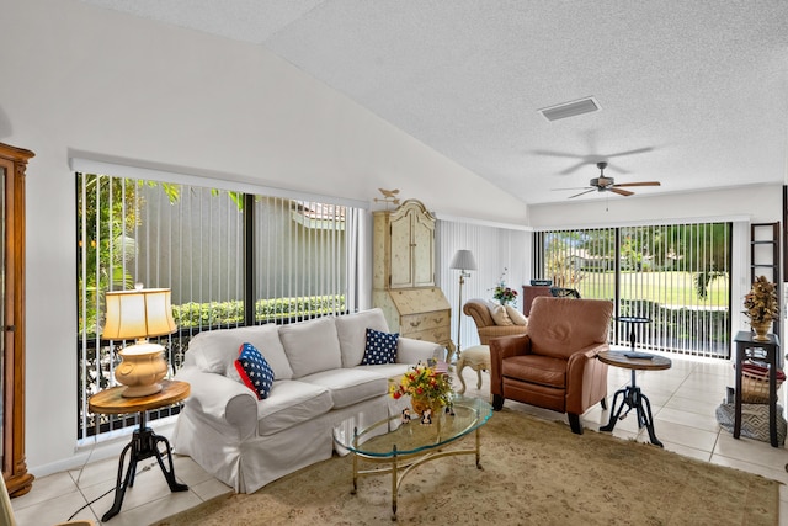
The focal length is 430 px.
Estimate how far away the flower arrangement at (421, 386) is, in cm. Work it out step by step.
Opposite edges: (391, 391), (451, 390)
Real size ≈ 36.5 cm
Size in the image = √((451 − 391)² + (391 − 390)²) = 60 px
Distance from the camera = focal length × real size / size in the image = 430 × 36.5 / 60 = 261.6 cm
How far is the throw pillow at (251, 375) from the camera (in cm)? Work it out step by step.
Opposite edges: (238, 352), (271, 390)
Real size ≈ 34.1 cm
Size in the image = √((271 − 238)² + (390 − 352)²) = 50 px
Distance from the camera = focal length × real size / size in the image = 430 × 34.1 / 50 = 293.3 cm
